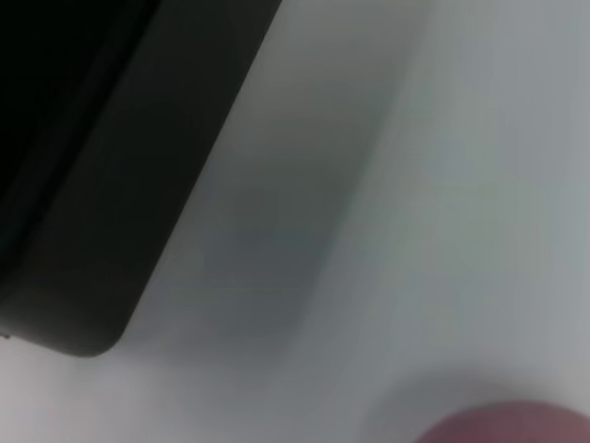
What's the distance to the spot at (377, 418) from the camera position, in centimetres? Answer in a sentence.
Measured from the camera, the spot at (377, 418) is 22.0 centimetres away.
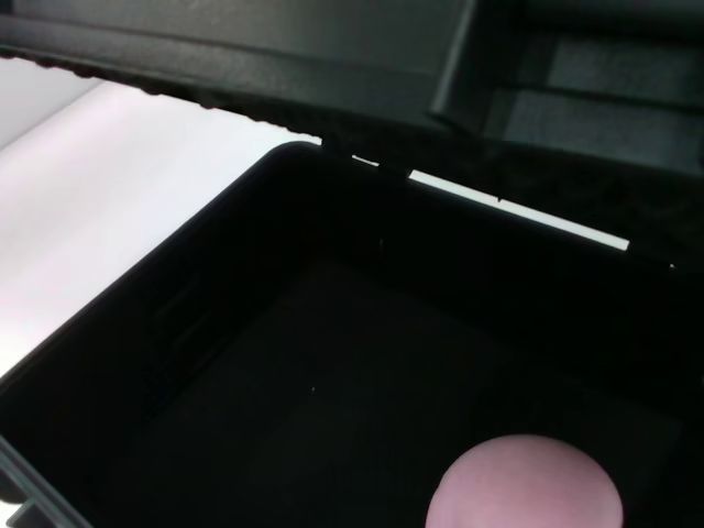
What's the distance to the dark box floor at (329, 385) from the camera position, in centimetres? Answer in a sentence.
Measured from the camera, the dark box floor at (329, 385) is 34.6 centimetres away.
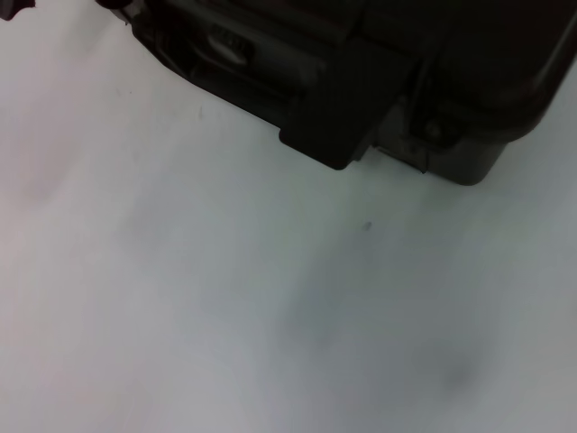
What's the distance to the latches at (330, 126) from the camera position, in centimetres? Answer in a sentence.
Measured from the camera, the latches at (330, 126) is 17.5 centimetres away.
